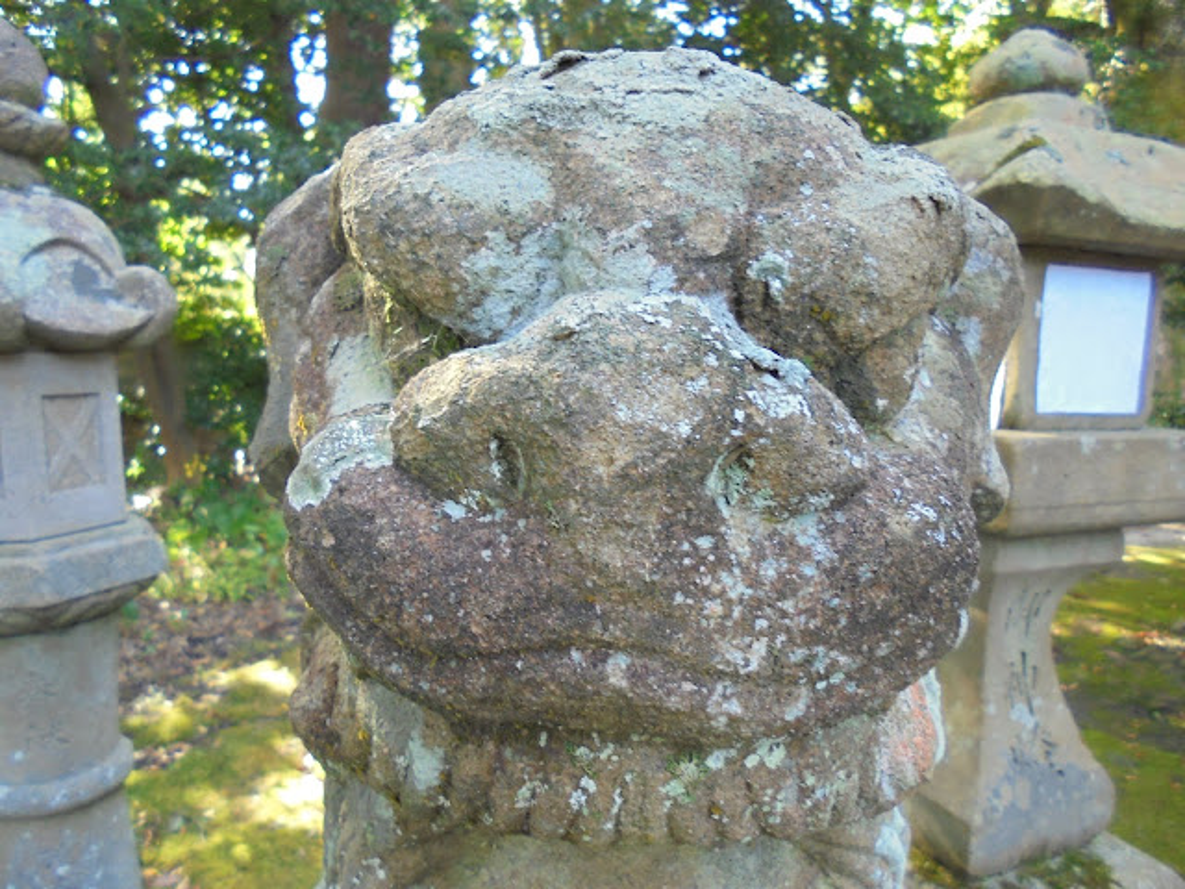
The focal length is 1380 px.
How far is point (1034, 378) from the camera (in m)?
2.28
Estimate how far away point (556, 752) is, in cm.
133.4
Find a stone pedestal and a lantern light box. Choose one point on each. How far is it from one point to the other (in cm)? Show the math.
Stone pedestal: at (1013, 719), depth ≈ 243.2 cm
Lantern light box: at (1093, 341), depth ≈ 232.0 cm
Gap across the image ≈ 66.6 cm
Depth gap = 243.2 - 232.0 = 11.2 cm
Distance = √(gap across the image² + depth gap²) = √(66.6² + 11.2²) = 67.5 cm
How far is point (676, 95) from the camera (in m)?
1.42
